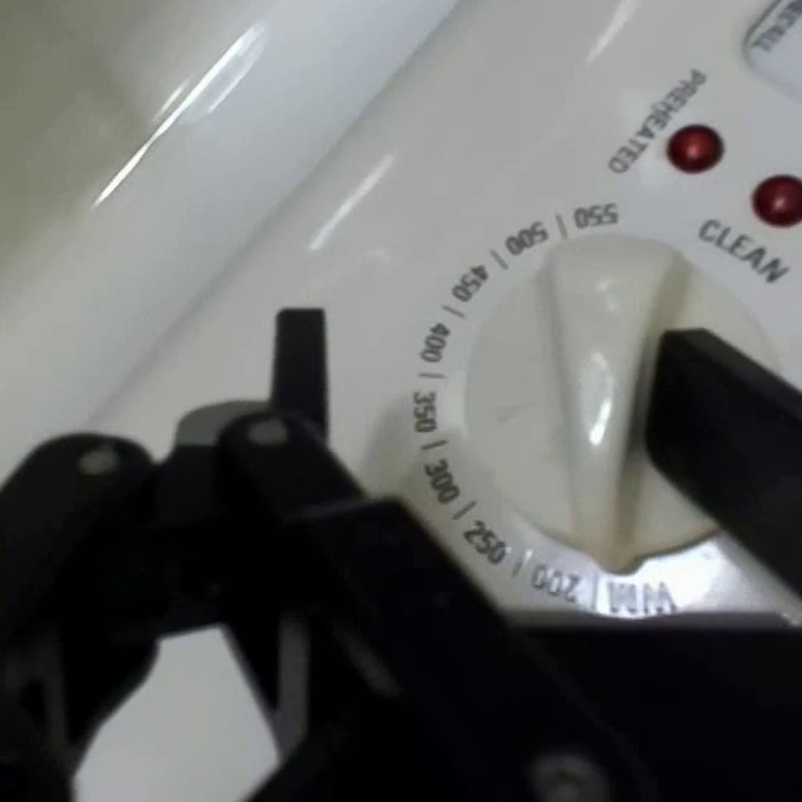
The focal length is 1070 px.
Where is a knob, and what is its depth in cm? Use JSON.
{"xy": [560, 362], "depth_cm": 17.6}
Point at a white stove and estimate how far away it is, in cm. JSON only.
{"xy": [793, 114], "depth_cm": 18.8}
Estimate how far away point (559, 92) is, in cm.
20.5
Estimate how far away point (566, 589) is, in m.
0.174
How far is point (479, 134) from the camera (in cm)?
20.8
